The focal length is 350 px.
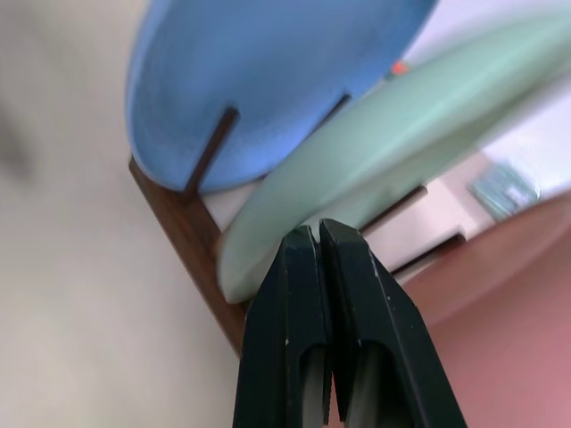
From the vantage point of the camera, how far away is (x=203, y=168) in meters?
0.204

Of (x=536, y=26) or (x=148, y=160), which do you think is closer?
(x=536, y=26)

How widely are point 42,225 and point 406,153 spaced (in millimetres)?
190

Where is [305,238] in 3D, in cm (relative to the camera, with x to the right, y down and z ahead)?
(0.6, 0.6, 8.1)

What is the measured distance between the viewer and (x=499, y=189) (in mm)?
504

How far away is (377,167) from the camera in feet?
0.293

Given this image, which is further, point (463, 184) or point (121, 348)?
point (463, 184)

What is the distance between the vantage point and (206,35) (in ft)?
0.493

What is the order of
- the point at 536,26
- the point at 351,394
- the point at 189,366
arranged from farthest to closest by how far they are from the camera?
1. the point at 189,366
2. the point at 536,26
3. the point at 351,394

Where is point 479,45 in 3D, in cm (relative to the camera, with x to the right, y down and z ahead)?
(5.2, -4.4, 9.1)

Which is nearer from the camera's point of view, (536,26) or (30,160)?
(536,26)

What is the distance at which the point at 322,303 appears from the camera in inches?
2.53

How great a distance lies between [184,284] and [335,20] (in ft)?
0.581

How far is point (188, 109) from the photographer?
0.183 meters

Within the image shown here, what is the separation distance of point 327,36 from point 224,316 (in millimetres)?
173

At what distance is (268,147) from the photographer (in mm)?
257

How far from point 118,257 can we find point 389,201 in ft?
0.507

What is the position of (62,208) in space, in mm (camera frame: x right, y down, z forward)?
(-125, -3, 199)

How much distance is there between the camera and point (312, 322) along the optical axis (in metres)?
0.060

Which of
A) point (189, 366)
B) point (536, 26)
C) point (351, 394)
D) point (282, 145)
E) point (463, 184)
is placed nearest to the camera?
point (351, 394)

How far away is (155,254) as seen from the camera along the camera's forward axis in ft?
0.700

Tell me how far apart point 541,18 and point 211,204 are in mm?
202

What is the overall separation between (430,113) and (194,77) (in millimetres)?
117
